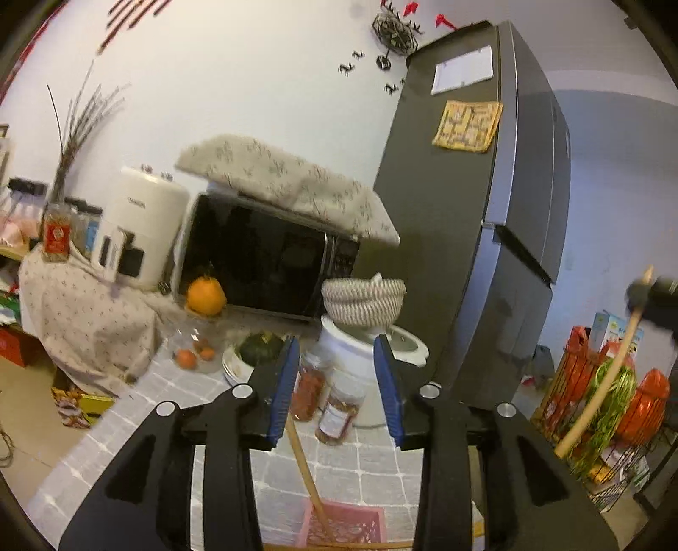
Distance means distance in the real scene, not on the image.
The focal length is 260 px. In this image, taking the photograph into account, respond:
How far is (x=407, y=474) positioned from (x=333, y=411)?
0.180 metres

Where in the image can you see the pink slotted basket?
(360, 524)

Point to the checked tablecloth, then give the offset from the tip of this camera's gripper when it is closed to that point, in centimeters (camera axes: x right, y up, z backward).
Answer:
[382,462], offset (7.6, -28.8, -23.8)

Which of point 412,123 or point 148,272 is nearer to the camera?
point 148,272

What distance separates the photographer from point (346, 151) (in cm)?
97.3

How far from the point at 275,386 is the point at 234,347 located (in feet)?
1.551

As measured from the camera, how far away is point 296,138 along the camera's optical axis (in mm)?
870

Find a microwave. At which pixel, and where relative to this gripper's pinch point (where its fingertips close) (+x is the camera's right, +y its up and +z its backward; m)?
(263, 262), offset (-0.177, 0.070, -0.468)

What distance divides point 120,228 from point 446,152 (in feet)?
3.147

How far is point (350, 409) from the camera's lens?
0.387m

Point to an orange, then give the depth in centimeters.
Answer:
(206, 294), 45.3 centimeters

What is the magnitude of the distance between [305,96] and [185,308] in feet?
2.883

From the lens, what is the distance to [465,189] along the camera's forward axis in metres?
0.657

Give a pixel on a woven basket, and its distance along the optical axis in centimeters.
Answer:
(362, 299), 48.5 centimeters

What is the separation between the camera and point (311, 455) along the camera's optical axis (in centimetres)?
35.3

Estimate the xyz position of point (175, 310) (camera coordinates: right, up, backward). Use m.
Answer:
(-0.393, -0.080, -0.537)

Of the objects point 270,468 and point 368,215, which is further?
point 368,215

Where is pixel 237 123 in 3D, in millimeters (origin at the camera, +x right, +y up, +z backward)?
(-355, 543, -755)

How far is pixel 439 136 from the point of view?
74.8 cm

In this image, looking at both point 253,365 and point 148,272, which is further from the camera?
point 148,272

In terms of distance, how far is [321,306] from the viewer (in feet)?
2.282

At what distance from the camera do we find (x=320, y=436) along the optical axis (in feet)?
1.299

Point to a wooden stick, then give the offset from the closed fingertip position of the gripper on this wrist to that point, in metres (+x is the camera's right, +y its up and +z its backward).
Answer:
(303, 462), offset (-0.030, -0.124, -0.052)
